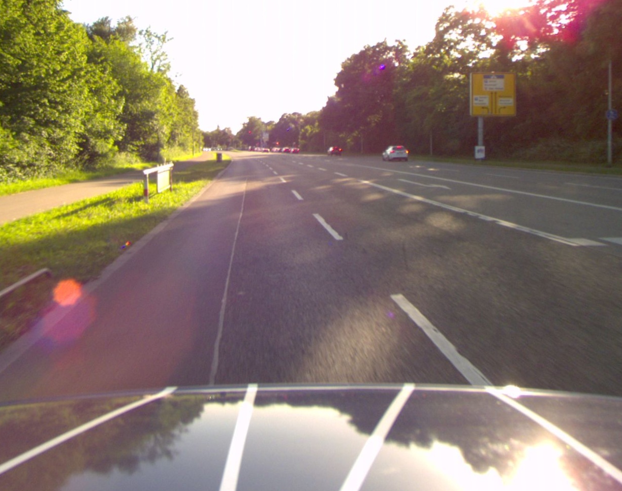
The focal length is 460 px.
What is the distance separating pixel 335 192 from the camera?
1647cm

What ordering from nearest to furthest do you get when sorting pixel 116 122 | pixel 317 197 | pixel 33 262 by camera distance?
pixel 33 262 < pixel 317 197 < pixel 116 122

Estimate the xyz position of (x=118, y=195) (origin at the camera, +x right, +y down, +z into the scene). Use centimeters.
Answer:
(-643, -159, 1457)

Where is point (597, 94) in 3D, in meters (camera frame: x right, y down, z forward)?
(18.92, -10.26, 32.23)

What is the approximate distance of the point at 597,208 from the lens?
11940mm

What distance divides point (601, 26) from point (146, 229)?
24.5 m

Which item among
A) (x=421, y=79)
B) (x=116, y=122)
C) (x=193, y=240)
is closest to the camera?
(x=193, y=240)

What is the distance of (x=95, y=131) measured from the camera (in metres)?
25.1

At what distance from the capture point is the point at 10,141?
1338cm

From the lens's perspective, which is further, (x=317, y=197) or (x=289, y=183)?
(x=289, y=183)

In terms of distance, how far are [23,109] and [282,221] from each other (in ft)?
40.7

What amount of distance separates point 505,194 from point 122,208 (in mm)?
11435

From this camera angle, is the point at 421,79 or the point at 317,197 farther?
the point at 421,79

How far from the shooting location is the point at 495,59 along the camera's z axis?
5231 centimetres

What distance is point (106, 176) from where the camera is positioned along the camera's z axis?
2288 cm

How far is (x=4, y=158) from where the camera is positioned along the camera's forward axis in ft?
48.7

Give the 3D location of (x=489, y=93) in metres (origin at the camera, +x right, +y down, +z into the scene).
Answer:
(12.35, -10.77, 33.01)

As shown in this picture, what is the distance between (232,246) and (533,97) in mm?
33922

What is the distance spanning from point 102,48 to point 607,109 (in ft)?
125

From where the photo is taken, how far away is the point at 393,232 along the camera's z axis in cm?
923

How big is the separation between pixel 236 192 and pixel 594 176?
615 inches

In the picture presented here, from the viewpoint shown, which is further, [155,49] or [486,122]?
[155,49]

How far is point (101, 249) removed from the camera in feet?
24.8
